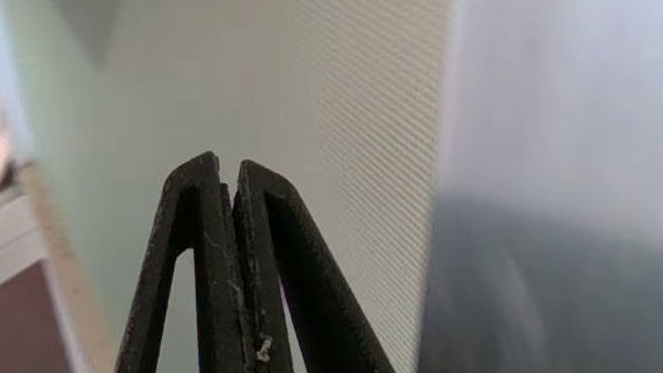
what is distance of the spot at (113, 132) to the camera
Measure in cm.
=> About 51.7cm
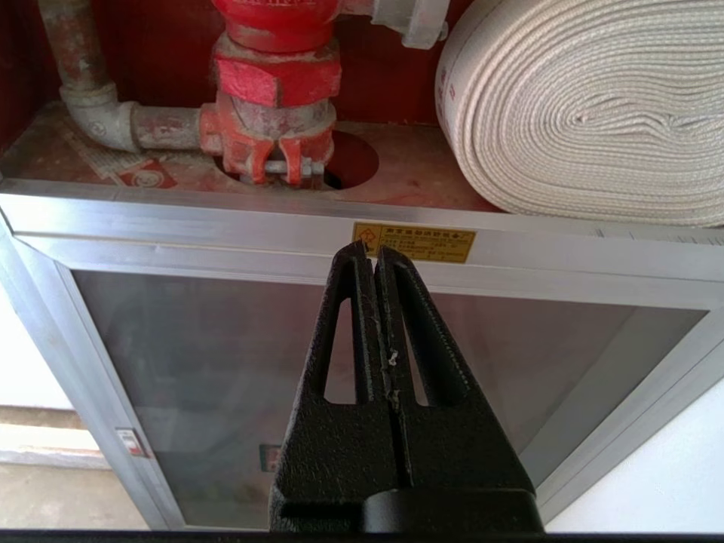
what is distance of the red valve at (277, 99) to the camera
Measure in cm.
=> About 33.7cm
